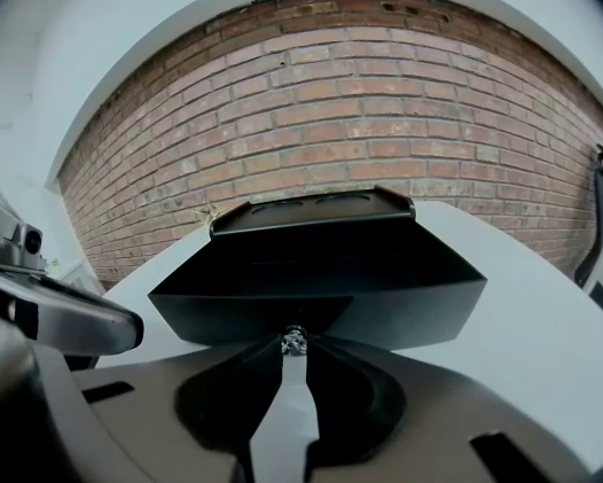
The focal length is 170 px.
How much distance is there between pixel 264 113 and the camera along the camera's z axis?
429mm

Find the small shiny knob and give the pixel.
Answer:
[292,339]

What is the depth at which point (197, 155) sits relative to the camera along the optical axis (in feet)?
1.629

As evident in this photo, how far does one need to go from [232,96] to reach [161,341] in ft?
1.999

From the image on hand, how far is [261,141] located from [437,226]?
1.618 feet

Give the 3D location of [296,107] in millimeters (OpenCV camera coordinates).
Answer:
(-13, -370, 415)

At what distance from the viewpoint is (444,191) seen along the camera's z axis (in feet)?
1.440

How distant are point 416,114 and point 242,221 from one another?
53.6cm

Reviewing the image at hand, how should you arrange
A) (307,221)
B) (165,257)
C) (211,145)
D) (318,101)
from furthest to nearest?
(211,145) → (318,101) → (165,257) → (307,221)

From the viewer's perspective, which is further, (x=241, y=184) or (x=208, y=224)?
(x=241, y=184)

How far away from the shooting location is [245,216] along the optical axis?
0.248 m

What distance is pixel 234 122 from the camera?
445 millimetres

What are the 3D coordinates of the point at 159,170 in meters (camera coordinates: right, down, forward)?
(-0.538, -0.281, 0.530)

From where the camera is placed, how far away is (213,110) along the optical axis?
1.423 ft

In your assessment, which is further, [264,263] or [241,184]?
[241,184]

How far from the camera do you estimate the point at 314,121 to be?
1.392 ft

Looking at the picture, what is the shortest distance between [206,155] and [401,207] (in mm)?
578

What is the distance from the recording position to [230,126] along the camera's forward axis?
45.2 centimetres
